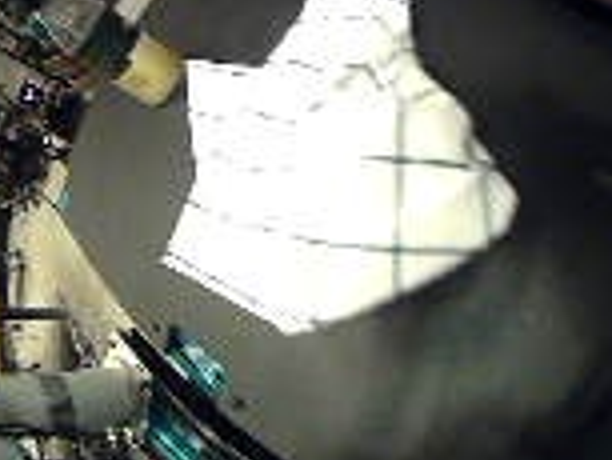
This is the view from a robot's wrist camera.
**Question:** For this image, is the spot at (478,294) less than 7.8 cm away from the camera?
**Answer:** No

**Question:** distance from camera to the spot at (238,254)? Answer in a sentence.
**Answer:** Its depth is about 25.7 cm.

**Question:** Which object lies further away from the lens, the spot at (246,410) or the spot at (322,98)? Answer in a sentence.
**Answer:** That would be the spot at (246,410).

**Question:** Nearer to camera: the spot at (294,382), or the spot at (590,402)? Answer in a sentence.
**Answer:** The spot at (590,402) is the nearer one.

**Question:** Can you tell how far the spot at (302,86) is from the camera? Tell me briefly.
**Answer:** Roughly 23.9 cm from the viewpoint.

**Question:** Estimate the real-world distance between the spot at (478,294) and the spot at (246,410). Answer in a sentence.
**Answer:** They're about 23.3 cm apart.

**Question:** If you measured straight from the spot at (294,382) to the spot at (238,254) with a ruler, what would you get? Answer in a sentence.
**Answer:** It comes to 11.8 cm.

